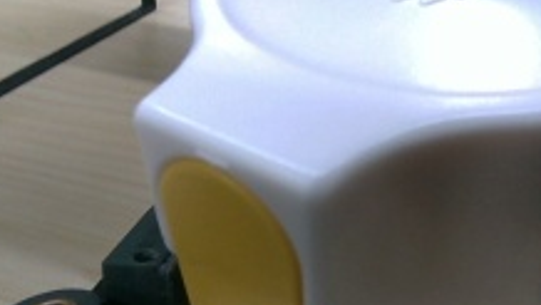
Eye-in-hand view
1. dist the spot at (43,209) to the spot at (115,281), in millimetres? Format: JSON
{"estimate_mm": 179}
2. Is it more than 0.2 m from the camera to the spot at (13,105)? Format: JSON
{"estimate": true}
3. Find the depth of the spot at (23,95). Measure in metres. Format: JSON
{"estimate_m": 0.318}
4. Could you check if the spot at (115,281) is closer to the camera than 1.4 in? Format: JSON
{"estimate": false}
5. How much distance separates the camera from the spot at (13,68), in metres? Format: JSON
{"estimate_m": 0.347}
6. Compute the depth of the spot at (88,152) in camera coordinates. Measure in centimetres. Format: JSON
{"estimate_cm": 27.0}
